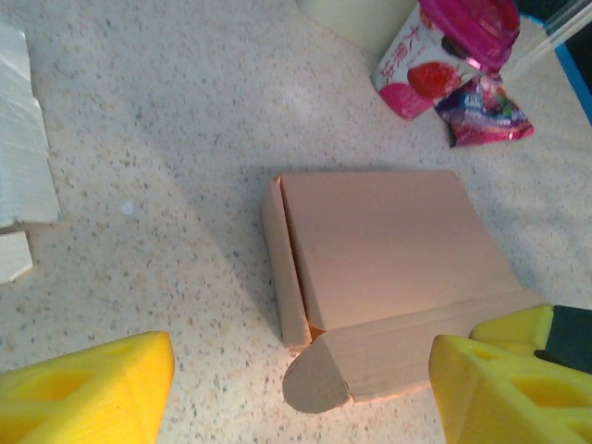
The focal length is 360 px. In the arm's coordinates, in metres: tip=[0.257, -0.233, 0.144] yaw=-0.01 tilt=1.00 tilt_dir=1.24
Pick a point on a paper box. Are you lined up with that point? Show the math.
Paper box: at (388, 245)
Going straight down, the gripper lands at: (197, 374)
Gap right in the picture ≈ 0.095 m
Gap up in the picture ≈ 0.075 m
Picture right, in the arm's axes = (cos(yaw), sin(yaw)) = (cos(-0.01), sin(-0.01)) = (1.000, -0.010)
Picture up, in the arm's axes = (-sin(yaw), cos(yaw)) = (0.010, 1.000)
Move = gap right × picture right + gap up × picture up = 0.095 × (1.000, -0.010) + 0.075 × (0.010, 1.000) = (0.096, 0.074) m
Target = tip + move = (0.257, -0.233) + (0.096, 0.074) = (0.353, -0.159) m
Length of the move = √(0.096² + 0.074²) = 0.121 m
Lined up (within 0.02 m)? 0.121 ≥ 0.02, so no
